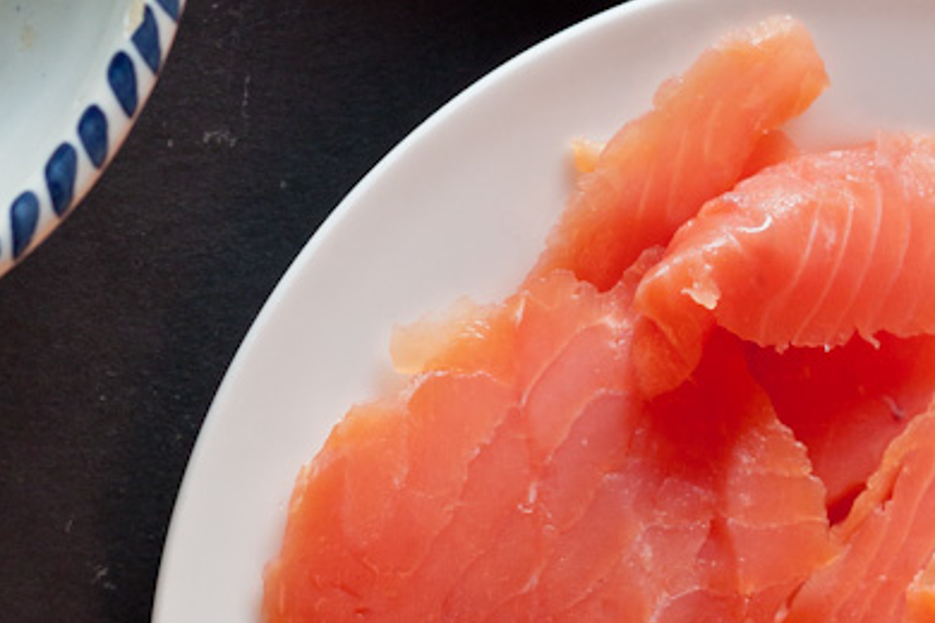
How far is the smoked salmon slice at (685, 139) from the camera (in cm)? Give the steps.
Edge pixels: (543, 262), (812, 40)
Real span ≈ 5.5 cm
Span in the image = √((812 − 543)² + (262 − 40)²) = 349 px
Focal length ≈ 5320 px
Depth = focal length × real span / span in the image = 5320 × 5.5 / 349 = 83.8 cm
